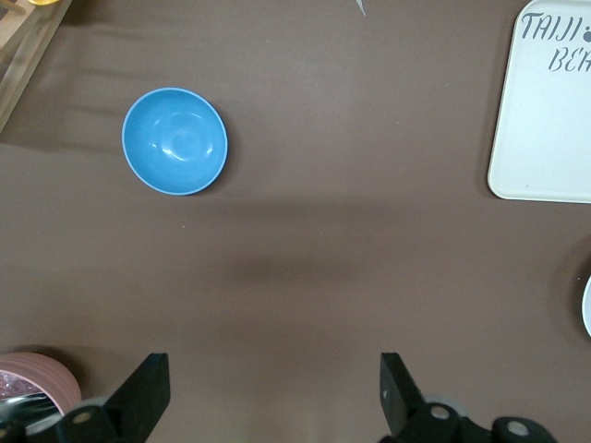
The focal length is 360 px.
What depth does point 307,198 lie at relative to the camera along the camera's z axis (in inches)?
20.65

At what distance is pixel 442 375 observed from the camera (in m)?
0.598

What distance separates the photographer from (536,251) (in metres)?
0.548

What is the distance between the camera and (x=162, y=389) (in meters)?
0.143

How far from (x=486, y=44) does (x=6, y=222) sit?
0.730m

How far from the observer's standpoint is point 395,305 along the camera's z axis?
56.6 cm

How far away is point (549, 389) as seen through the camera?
60.7cm

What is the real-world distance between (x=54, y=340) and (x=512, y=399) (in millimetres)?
776

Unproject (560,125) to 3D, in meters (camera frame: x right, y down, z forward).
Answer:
(0.372, -0.141, 0.502)

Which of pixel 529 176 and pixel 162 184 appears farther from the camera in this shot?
pixel 529 176

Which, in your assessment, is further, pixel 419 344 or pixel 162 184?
pixel 419 344

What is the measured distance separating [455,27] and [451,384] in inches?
21.72

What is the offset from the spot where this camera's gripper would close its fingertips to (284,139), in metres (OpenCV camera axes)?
(-0.009, -0.183, 0.340)

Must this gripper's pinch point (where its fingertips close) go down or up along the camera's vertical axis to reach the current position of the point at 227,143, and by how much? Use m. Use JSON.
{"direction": "up", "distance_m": 0.167}

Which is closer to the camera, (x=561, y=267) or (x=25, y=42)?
(x=25, y=42)

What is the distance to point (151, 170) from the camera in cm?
47.7

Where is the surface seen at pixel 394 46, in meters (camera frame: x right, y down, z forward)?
(0.129, -0.240, 0.475)

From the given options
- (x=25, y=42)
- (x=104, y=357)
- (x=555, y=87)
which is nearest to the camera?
(x=25, y=42)

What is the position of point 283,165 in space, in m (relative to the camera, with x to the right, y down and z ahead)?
(-0.021, -0.086, 0.513)

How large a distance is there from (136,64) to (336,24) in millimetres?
273

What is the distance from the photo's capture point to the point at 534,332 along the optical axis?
581 millimetres

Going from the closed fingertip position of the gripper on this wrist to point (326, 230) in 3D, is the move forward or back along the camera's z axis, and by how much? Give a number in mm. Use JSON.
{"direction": "forward", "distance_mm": 372}

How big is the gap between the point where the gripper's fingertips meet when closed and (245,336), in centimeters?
43.6

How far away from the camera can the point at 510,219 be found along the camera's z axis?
1.756 ft

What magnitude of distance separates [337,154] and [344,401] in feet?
1.357

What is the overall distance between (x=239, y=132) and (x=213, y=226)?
0.143m

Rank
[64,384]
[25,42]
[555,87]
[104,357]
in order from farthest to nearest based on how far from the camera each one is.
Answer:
[104,357], [64,384], [555,87], [25,42]
